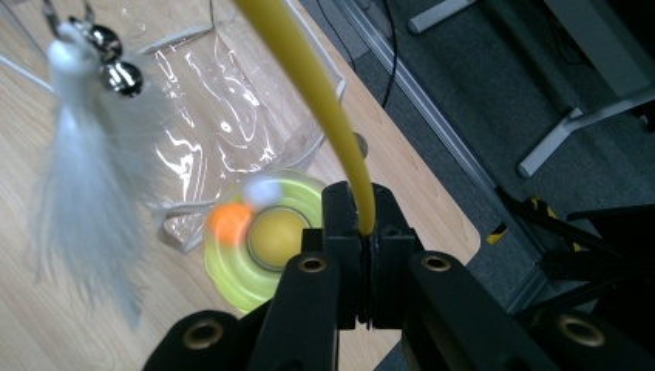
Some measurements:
What is the distance between the camera and pixel (224, 57)?
Roughly 47.1cm.

pixel (382, 47) further from lens than pixel (101, 351)
Yes or no?
Yes.

Measured from the camera, is pixel (200, 207) farther than pixel (464, 200)? Yes or no?
No.

Tell me whether pixel (461, 59) is closer to the camera than pixel (142, 343). Yes or no?
No.

Pixel (461, 59) from pixel (142, 343), distance?
Roughly 155.4cm.

